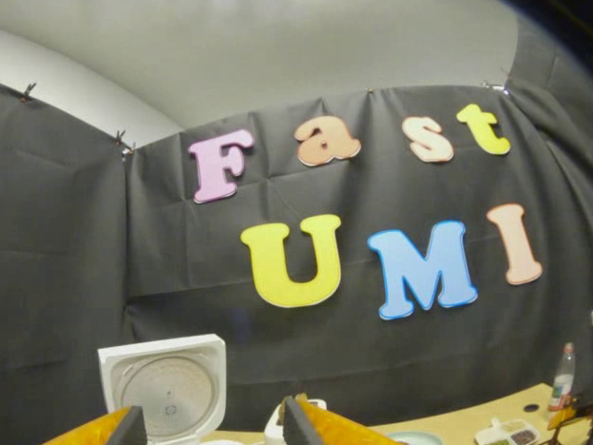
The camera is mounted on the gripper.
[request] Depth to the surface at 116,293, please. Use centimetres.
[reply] 103.0
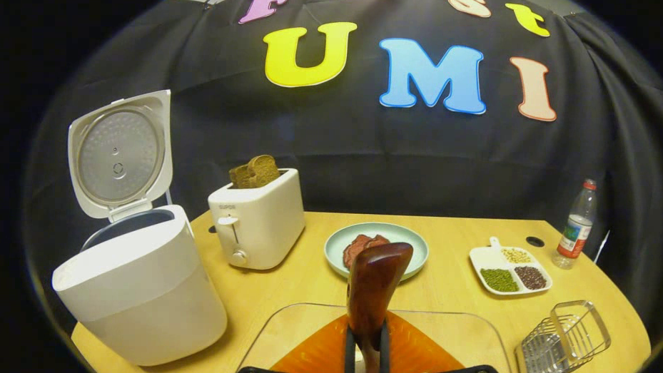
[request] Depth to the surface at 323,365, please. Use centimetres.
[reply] 6.8
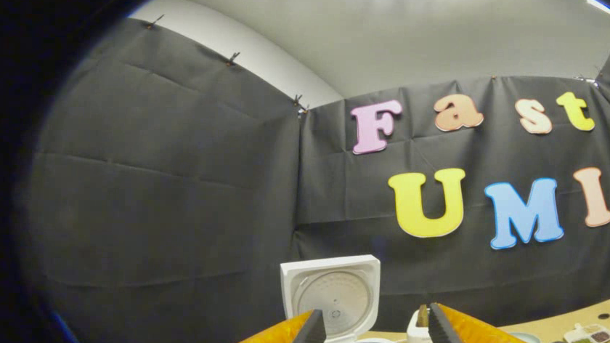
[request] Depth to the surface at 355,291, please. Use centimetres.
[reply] 48.7
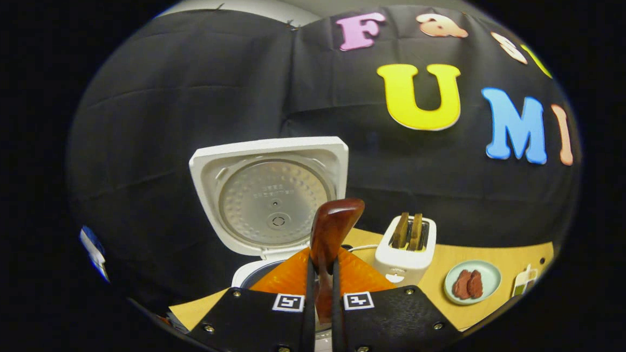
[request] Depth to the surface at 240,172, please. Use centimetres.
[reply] 21.8
